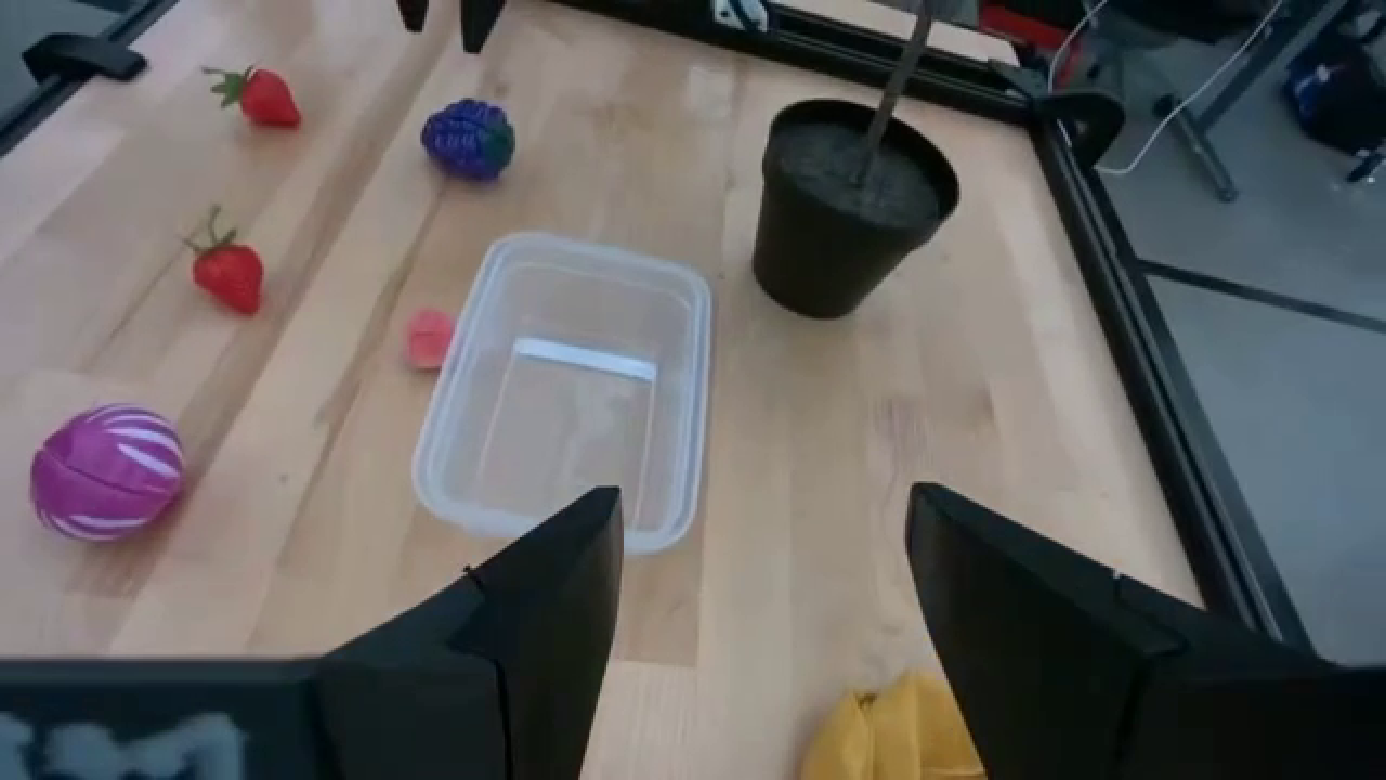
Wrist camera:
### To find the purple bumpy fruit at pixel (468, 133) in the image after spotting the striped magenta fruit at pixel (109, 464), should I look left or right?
right

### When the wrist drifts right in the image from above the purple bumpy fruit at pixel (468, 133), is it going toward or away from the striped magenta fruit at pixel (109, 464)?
away from

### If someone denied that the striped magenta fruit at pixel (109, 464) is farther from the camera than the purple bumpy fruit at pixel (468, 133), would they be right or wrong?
right

